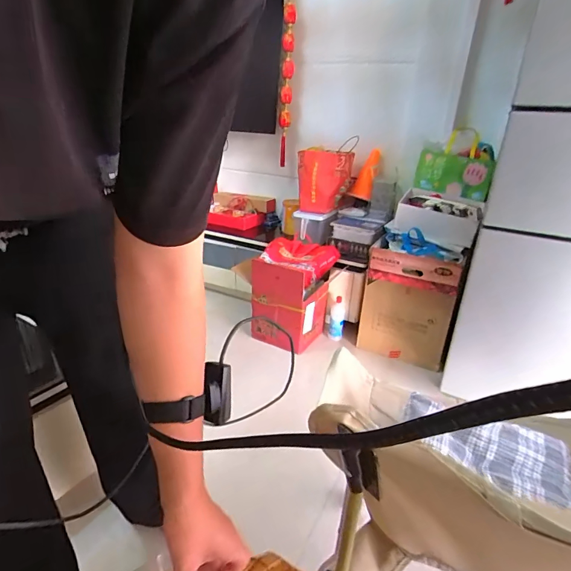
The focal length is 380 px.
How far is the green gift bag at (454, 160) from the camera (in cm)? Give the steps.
Opposite edges: (420, 152), (494, 170)
Physical size ≈ 33.4 cm
Apparent size = √((494 − 420)² + (170 − 152)²) = 76 px
Depth = focal length × physical size / apparent size = 380 × 33.4 / 76 = 167.0 cm
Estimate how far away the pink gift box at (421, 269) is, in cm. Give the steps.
Opposite edges: (369, 256), (460, 277)
Physical size ≈ 37.9 cm
Apparent size = √((460 − 369)² + (277 − 256)²) = 93 px
Depth = focal length × physical size / apparent size = 380 × 37.9 / 93 = 154.9 cm
